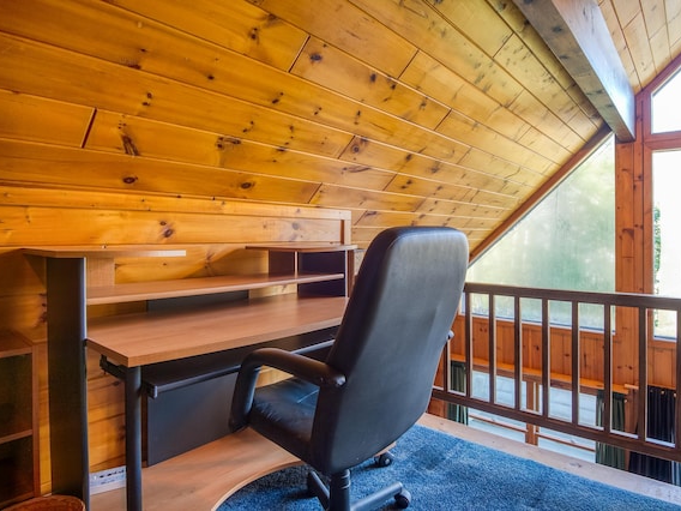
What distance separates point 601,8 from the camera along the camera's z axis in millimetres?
2254

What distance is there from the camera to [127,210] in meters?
1.67

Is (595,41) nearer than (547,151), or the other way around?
(595,41)

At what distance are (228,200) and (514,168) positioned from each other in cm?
242

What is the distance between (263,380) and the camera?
232 cm

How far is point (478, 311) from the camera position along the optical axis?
467 centimetres

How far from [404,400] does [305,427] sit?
288 millimetres

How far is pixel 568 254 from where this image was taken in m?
3.97

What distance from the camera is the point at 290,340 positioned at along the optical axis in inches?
76.1

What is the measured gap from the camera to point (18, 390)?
1345 mm

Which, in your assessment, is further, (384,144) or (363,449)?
(384,144)

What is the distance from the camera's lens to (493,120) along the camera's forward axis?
8.40ft

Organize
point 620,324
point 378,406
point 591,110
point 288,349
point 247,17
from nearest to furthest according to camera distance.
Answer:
point 378,406, point 247,17, point 288,349, point 591,110, point 620,324

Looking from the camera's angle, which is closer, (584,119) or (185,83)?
(185,83)

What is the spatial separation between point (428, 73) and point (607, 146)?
2791 millimetres

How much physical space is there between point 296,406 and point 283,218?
1.22 m

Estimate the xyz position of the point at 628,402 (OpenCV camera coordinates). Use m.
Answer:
(2.62, 1.33, 3.75)

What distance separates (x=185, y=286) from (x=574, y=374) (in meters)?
1.88

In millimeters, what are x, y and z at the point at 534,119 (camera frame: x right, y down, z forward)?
(1312, -922, 2813)

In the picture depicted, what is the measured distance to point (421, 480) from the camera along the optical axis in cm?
181

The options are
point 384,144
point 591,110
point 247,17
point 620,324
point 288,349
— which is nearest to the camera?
point 247,17

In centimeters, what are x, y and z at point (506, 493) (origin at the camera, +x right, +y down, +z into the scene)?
(68, 98, 171)

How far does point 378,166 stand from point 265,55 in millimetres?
1082
